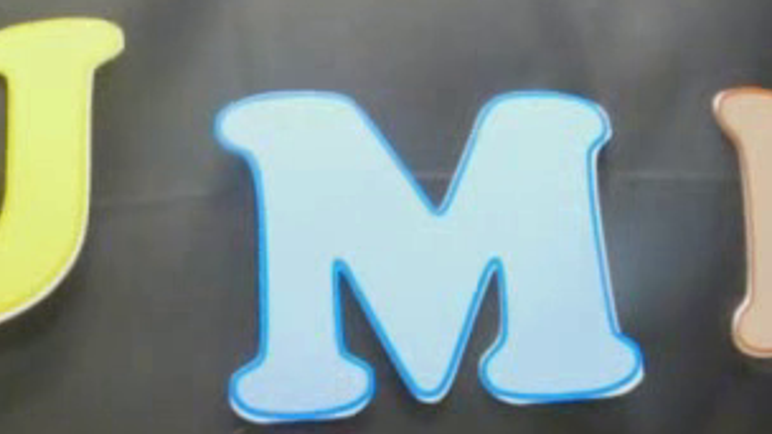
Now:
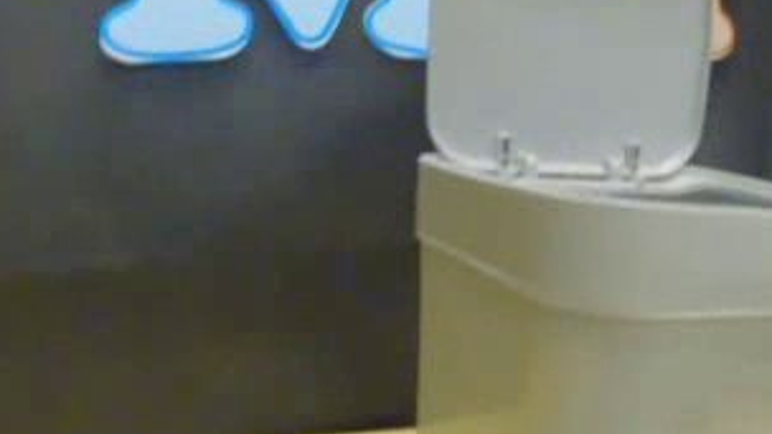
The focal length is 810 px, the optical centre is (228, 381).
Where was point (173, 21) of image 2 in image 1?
[300, 380]
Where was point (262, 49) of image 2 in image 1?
[384, 405]
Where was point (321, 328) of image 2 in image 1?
out of view
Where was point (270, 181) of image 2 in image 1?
out of view
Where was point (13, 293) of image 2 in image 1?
out of view
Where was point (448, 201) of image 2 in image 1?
out of view
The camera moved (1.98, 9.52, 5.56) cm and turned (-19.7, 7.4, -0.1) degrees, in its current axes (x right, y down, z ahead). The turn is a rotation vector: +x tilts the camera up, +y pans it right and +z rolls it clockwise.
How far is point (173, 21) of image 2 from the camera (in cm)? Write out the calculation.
Match in image 1: (300, 380)
Lens distortion: too large to triangulate
Depth by eye ≈ 65.7 cm
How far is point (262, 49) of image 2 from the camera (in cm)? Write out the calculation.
Match in image 1: (384, 405)
Lens distortion: too large to triangulate
Depth by eye ≈ 67.9 cm
